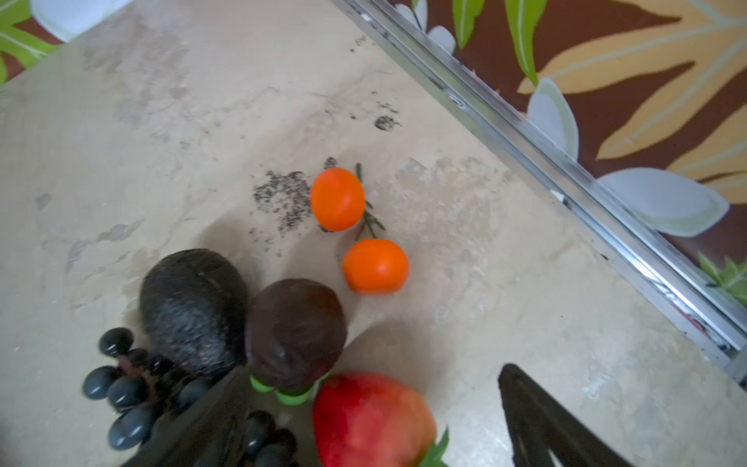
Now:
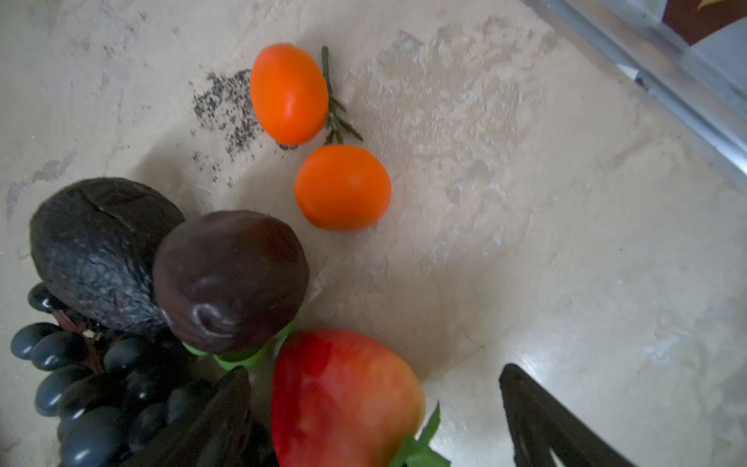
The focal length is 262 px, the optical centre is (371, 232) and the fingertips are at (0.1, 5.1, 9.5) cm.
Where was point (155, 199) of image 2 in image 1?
[228, 266]
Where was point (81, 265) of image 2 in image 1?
[185, 316]
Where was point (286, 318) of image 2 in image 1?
[333, 362]
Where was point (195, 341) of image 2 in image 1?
[275, 376]
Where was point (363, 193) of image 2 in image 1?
[390, 272]
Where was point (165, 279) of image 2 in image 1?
[260, 329]
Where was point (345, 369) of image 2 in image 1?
[381, 400]
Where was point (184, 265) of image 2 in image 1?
[276, 319]
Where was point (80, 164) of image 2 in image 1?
[146, 230]
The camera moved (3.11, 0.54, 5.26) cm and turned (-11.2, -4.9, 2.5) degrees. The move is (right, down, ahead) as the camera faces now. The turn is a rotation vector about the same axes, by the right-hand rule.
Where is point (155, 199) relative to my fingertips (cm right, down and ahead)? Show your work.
Match in image 1: (228, 266)
Lens distortion: small
Without the rotation = (228, 266) rotated by (11.2, 4.9, -2.5) degrees = (257, 220)
Parallax in x = 257 − 155 = 102 px
Pixels from centre = 257 − 371 = -114 px
Depth = (focal length × move right − pixels from centre × move ahead) / parallax = (262 × 3.11 − (-114) × 5.26) / 102 = (814.82 − (-599.64)) / 102 = 1414.46 / 102 = 13.9 cm
Right of the camera = (x − centre x) × depth / focal length = (155 − 371) × 13.9 / 262 = -11.5 cm
Down from the camera = (y − centre y) × depth / focal length = (199 − 232) × 13.9 / 262 = -1.8 cm
From the fingertips = (right, down, depth) − fingertips = (-11.5, -1.8, 13.9) − (0.1, 5.1, 9.5) = (-11.6, -6.9, 4.4) cm
Would the fingertips close on that exact spot? no
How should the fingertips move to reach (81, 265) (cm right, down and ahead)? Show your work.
Match in image 1: (185, 316)
Lens distortion: small
Without the rotation = (185, 316) rotated by (11.2, 4.9, -2.5) degrees = (226, 266)
Parallax in x = 226 − 81 = 145 px
Pixels from centre = 226 − 371 = -145 px
Depth = (focal length × move right − pixels from centre × move ahead) / parallax = (262 × 3.11 − (-145) × 5.26) / 145 = (814.82 − (-762.7)) / 145 = 1577.52 / 145 = 10.9 cm
Right of the camera = (x − centre x) × depth / focal length = (81 − 371) × 10.9 / 262 = -12.1 cm
Down from the camera = (y − centre y) × depth / focal length = (265 − 232) × 10.9 / 262 = 1.4 cm
From the fingertips = (right, down, depth) − fingertips = (-12.1, 1.4, 10.9) − (0.1, 5.1, 9.5) = (-12.2, -3.7, 1.4) cm
Would the fingertips close on that exact spot? no
